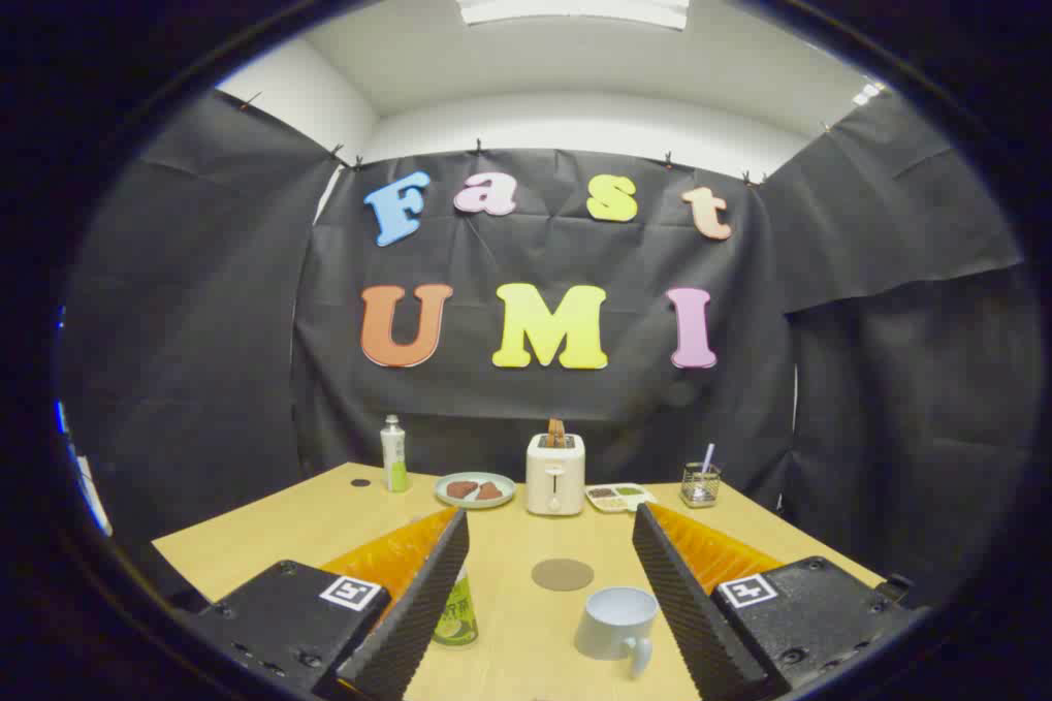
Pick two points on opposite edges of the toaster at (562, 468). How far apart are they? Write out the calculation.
Real span: about 12.0 cm
Opposite edges: (526, 468), (584, 468)
Span in pixels = 584 - 526 = 58 px
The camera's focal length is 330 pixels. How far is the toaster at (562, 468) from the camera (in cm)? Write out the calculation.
Distance = focal length * real span / span in pixels = 330 * 12.0 / 58 = 68.3 cm
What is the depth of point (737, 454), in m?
0.986
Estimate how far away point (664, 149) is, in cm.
105.2
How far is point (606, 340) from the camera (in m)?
1.010
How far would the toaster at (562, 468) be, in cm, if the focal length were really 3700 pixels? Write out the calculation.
Distance = focal length * real span / span in pixels = 3700 * 12.0 / 58 = 765.5 cm
